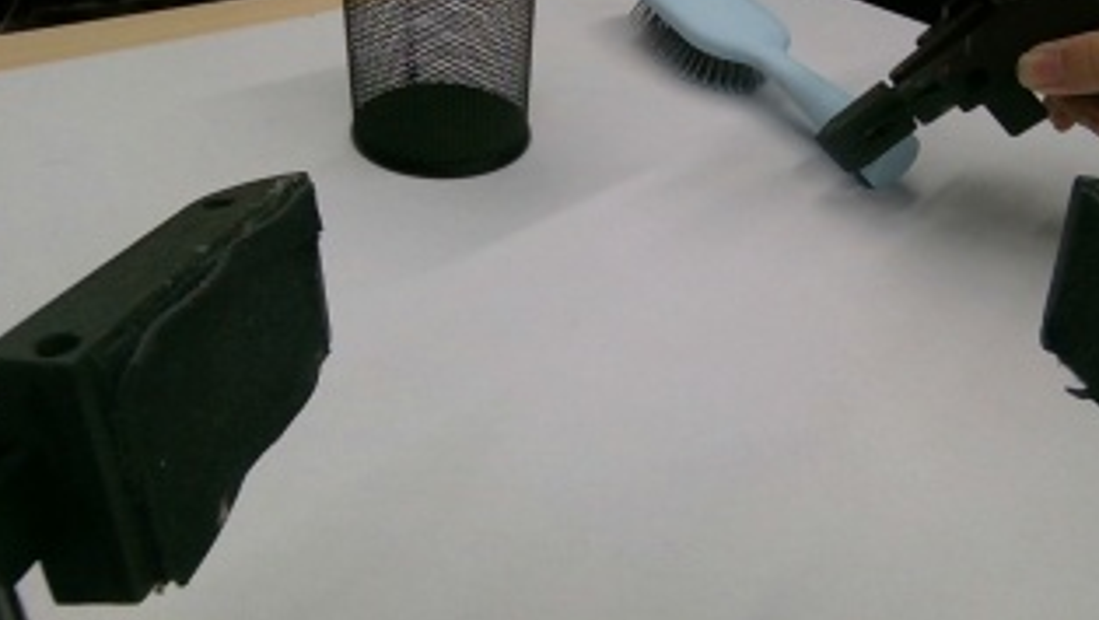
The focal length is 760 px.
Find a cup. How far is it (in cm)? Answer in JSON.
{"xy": [439, 12], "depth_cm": 29.4}
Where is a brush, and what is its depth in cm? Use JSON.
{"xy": [712, 29], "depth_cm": 43.6}
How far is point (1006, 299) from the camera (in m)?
0.315
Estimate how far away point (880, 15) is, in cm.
61.4
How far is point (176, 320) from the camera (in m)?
0.064
